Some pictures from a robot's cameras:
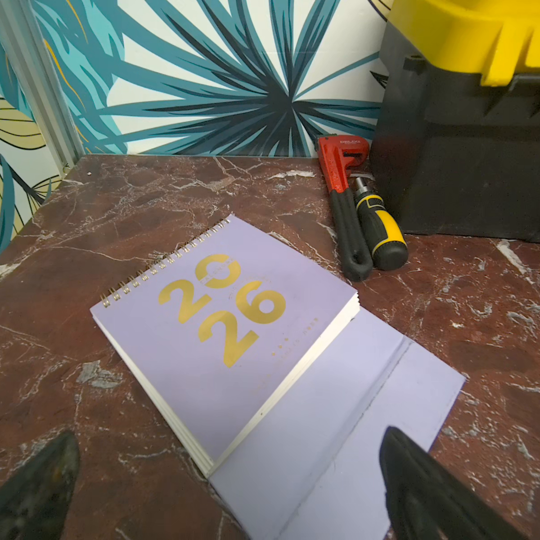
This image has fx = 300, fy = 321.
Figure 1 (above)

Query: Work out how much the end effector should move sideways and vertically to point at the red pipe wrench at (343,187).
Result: right: 0.120 metres, up: 0.016 metres
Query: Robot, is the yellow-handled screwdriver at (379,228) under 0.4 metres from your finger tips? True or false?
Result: true
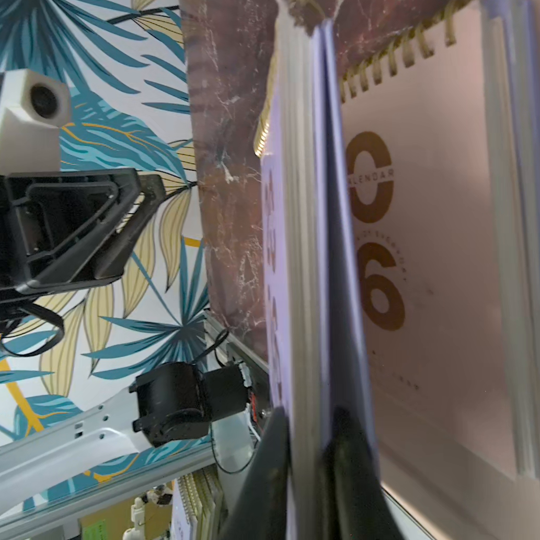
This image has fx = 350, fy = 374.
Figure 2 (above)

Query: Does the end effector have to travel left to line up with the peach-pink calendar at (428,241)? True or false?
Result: false
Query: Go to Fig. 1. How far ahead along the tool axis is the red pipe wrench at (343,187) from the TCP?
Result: 0.255 metres
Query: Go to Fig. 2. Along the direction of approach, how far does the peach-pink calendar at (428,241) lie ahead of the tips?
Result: 0.048 metres
